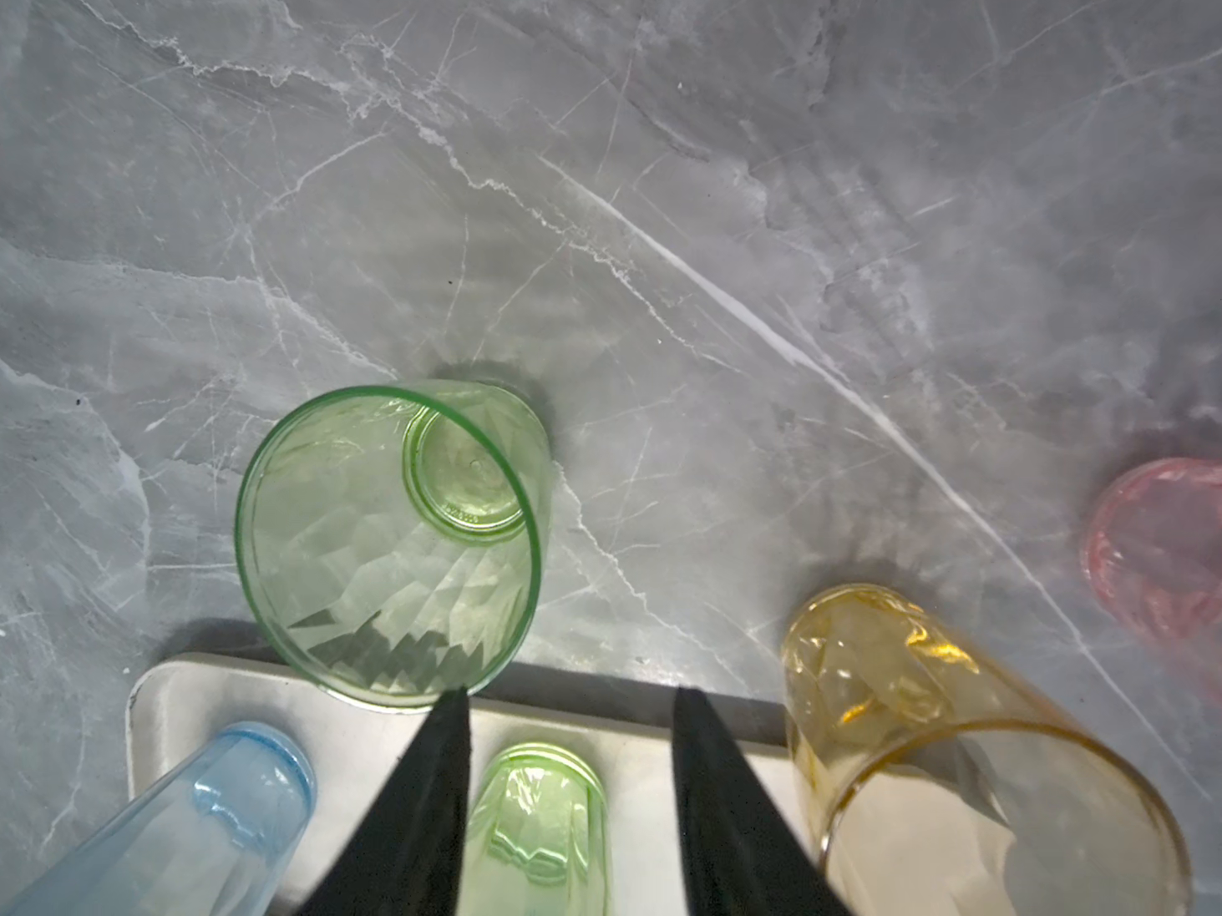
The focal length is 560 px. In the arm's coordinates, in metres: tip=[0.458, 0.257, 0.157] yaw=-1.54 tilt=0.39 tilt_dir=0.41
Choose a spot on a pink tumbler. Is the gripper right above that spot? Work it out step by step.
Pink tumbler: at (1206, 555)
Going straight down, the gripper lands at: (609, 492)
Gap right in the image ≈ 0.218 m
Gap up in the image ≈ -0.017 m
Image right, in the arm's axes = (cos(yaw), sin(yaw)) = (cos(-1.54), sin(-1.54)) = (0.031, -1.000)
Image up, in the arm's axes = (-sin(yaw), cos(yaw)) = (1.000, 0.031)
Move = gap right × image right + gap up × image up = 0.218 × (0.031, -1.000) + (-0.017) × (1.000, 0.031) = (-0.010, -0.219) m
New position = tip + move = (0.458, 0.257) + (-0.010, -0.219) = (0.448, 0.038) m
Length of the move = √((-0.010)² + (-0.219)²) = 0.219 m
Lined up (within 0.02 m)? 0.219 ≥ 0.02, so no
